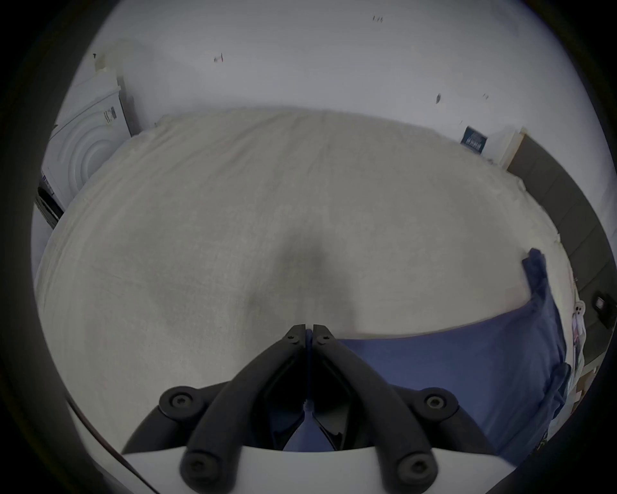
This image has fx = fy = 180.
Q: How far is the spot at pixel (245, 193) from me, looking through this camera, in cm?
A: 22.4 cm
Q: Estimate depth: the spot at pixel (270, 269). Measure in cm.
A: 16.5 cm
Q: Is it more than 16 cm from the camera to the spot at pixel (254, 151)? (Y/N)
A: Y
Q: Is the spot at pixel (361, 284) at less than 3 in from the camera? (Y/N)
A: N
